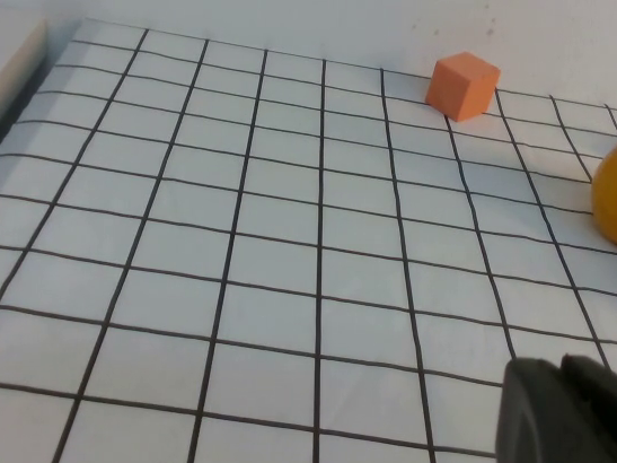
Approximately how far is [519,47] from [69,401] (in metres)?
0.43

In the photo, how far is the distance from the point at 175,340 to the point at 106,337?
0.03 metres

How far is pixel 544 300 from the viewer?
0.36 m

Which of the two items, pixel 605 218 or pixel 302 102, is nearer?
pixel 605 218

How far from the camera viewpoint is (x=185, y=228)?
35.9 centimetres

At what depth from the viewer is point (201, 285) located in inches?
12.95

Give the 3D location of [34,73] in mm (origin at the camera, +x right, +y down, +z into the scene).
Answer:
(-207, -119, 520)

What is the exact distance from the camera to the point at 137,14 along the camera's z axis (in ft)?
1.73

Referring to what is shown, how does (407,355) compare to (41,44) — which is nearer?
(407,355)

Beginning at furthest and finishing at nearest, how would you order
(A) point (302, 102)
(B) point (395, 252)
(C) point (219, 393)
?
1. (A) point (302, 102)
2. (B) point (395, 252)
3. (C) point (219, 393)

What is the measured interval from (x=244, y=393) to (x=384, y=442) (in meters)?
0.06

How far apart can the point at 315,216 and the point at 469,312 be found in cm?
10.0

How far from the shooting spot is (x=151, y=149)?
410 mm

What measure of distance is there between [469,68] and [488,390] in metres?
0.27

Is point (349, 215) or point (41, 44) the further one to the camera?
point (41, 44)

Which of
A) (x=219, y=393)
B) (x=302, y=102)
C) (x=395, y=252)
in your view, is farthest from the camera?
(x=302, y=102)

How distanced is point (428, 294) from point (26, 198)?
21.3 centimetres

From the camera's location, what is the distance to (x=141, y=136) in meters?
0.42

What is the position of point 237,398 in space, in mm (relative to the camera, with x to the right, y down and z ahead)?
(-29, 68, 281)

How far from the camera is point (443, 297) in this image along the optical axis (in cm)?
35.2

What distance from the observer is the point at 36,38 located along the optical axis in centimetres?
50.5

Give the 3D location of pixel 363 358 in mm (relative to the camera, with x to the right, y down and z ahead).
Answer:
(25, 57, 309)

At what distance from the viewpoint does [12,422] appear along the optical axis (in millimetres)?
256
